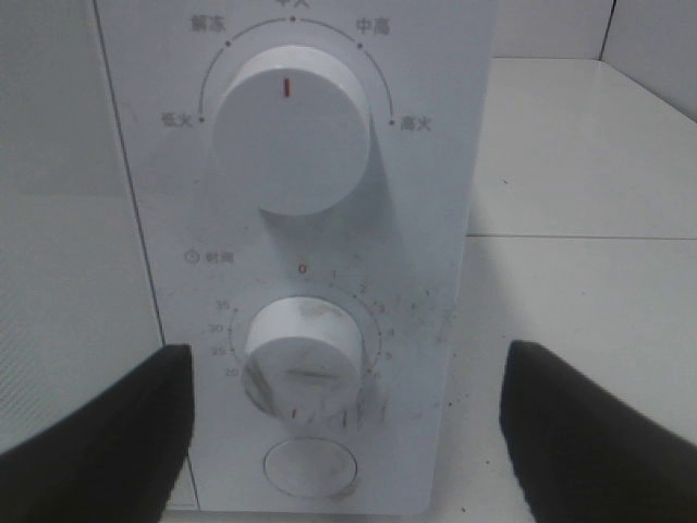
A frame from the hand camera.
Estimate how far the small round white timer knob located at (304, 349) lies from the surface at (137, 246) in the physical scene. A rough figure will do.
6cm.
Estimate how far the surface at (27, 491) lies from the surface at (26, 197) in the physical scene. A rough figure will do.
11cm.
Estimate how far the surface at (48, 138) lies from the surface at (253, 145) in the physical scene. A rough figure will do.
6cm.
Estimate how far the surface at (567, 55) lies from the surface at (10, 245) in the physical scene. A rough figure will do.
97cm.
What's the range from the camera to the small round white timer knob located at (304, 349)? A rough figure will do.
16cm.
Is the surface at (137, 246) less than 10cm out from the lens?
No.
